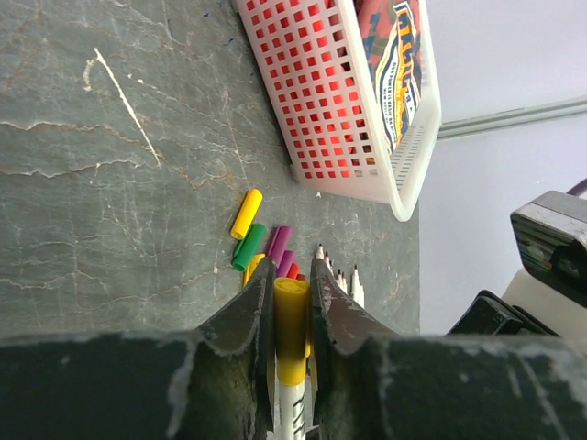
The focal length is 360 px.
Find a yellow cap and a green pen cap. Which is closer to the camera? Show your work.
Yellow cap: at (290, 292), depth ≈ 11.6 cm
Green pen cap: at (248, 247), depth ≈ 26.9 cm
Depths: 11.6 < 26.9
Closer to the camera: yellow cap
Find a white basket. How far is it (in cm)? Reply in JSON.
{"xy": [318, 98], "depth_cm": 27.8}
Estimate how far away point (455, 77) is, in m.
0.72
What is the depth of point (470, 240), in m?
0.80
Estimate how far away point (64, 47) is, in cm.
17.2
